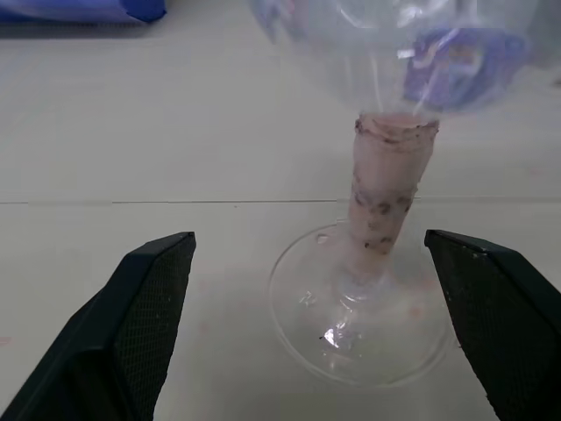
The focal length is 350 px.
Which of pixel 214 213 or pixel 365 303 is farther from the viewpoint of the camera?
pixel 214 213

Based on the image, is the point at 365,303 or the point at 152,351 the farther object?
the point at 365,303

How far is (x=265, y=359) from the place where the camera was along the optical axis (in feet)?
0.396

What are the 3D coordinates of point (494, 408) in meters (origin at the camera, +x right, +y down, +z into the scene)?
(0.045, 0.041, 0.070)

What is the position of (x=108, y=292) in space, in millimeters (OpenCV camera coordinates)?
(-31, 15, 64)

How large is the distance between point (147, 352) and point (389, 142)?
0.066 metres

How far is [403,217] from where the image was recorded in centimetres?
9.4

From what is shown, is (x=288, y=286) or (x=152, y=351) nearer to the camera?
(x=152, y=351)

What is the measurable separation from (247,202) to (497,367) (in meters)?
0.131

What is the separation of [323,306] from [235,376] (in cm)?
4.3

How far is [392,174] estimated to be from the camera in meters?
0.081

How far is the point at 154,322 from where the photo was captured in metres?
0.070

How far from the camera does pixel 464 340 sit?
8.2 centimetres

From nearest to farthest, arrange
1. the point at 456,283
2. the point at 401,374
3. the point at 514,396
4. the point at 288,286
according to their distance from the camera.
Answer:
the point at 514,396, the point at 456,283, the point at 401,374, the point at 288,286

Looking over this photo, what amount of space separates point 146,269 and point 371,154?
0.183 feet

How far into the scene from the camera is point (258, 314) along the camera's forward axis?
13.4 centimetres

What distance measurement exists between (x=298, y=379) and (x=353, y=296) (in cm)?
3.8

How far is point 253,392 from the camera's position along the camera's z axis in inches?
4.29

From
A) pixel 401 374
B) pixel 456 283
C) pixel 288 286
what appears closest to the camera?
pixel 456 283

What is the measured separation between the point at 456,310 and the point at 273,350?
65 millimetres

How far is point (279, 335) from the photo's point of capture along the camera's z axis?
0.129 m

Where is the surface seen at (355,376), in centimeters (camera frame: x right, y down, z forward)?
(2.7, 5.6, 11.7)

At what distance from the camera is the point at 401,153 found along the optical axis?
0.076 metres
